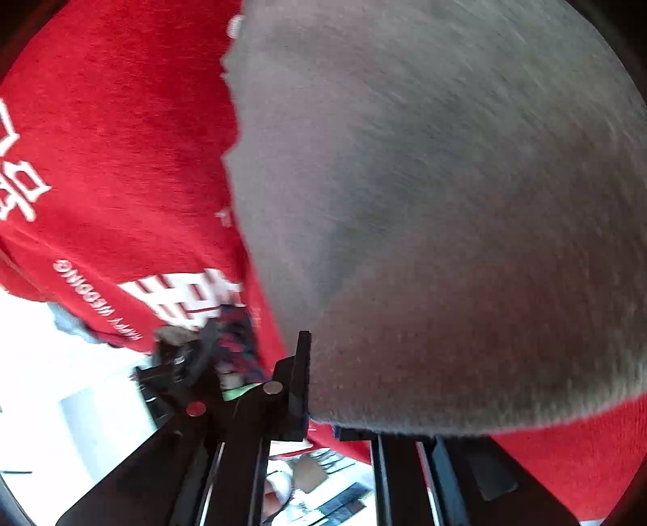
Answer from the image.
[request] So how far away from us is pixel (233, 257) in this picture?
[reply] 44.9 cm
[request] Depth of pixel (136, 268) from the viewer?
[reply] 39.2 cm
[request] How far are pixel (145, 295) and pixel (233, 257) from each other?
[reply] 26.1 cm
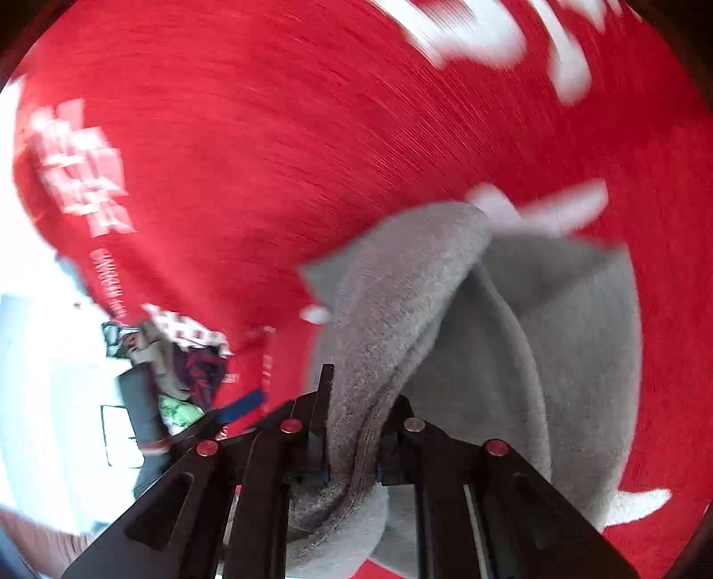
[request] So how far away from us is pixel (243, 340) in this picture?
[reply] 57.7 cm
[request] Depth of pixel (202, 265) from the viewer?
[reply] 33.3 cm
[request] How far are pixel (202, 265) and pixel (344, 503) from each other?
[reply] 34.8 cm
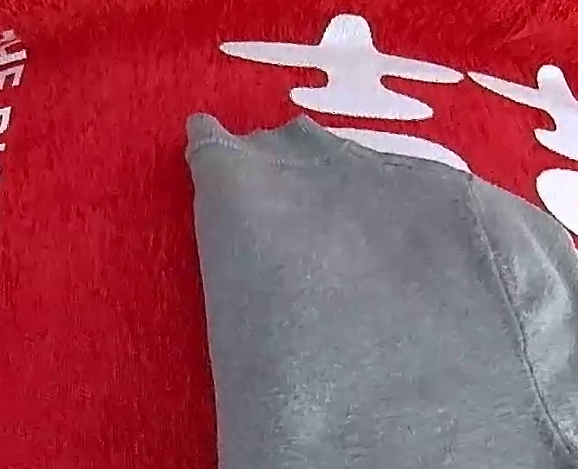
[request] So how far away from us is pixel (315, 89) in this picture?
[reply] 38.5 cm
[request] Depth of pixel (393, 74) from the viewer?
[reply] 40.4 cm
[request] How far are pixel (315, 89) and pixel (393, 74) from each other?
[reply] 6.9 cm
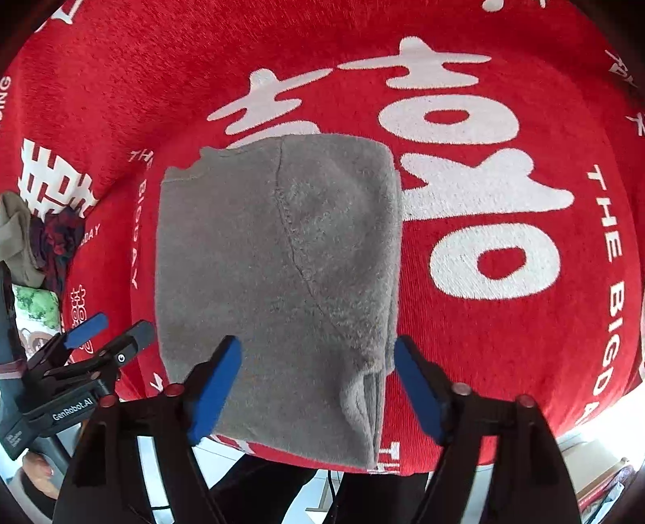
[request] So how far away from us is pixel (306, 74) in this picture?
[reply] 23.9 cm
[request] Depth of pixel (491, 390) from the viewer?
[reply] 15.1 cm
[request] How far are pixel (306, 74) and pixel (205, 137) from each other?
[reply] 15.7 cm
